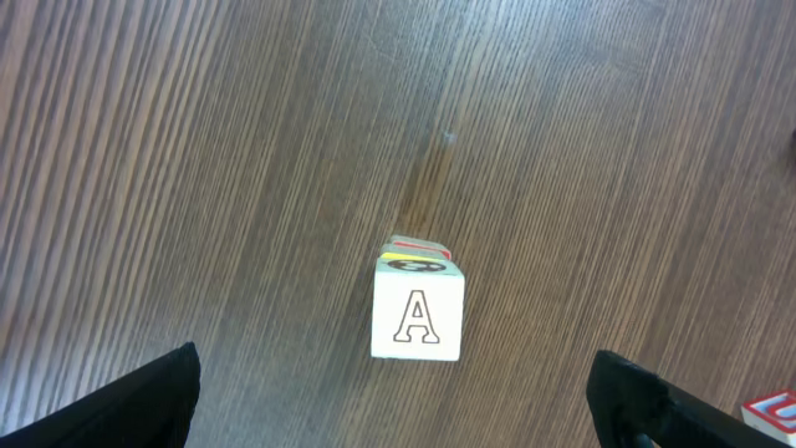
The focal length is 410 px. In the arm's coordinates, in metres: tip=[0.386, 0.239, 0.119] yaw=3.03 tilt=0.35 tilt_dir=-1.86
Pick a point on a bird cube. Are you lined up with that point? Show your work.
Bird cube: at (418, 285)
Going straight down, the gripper lands at: (386, 312)
Offset right in the picture ~ 0.011 m
Offset up in the picture ~ 0.009 m
Picture right, in the arm's axes = (cos(yaw), sin(yaw)) = (cos(3.03), sin(3.03)) = (-0.994, 0.111)
Picture up, in the arm's axes = (-sin(yaw), cos(yaw)) = (-0.111, -0.994)
Move = offset right * picture right + offset up * picture up = 0.011 * (-0.994, 0.111) + 0.009 * (-0.111, -0.994) = (-0.012, -0.008) m
New position = tip + move = (0.386, 0.239) + (-0.012, -0.008) = (0.374, 0.231) m
Length of the move = sqrt((-0.012)**2 + (-0.008)**2) = 0.014 m
Lined up (within 0.02 m)? 0.014 < 0.02, so yes
